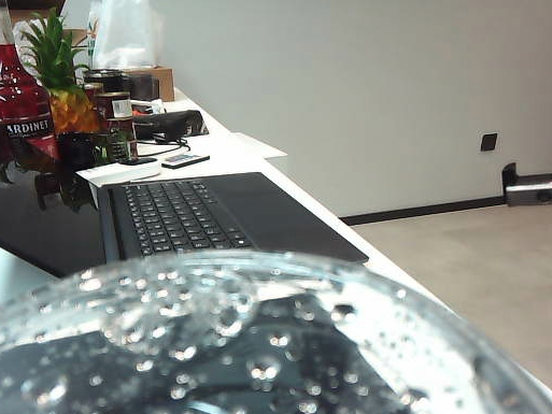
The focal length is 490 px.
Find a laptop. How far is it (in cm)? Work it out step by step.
Pixel: (230, 211)
Opposite edges: (100, 216), (317, 217)
Size in pixels = √((317 − 100)² + (217 − 216)²) = 217 px
Real size ≈ 23.6 cm
Distance from the camera = focal length × real size / size in pixels = 490 × 23.6 / 217 = 53.3 cm
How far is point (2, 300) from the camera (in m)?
0.397
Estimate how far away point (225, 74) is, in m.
1.970
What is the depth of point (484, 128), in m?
2.432
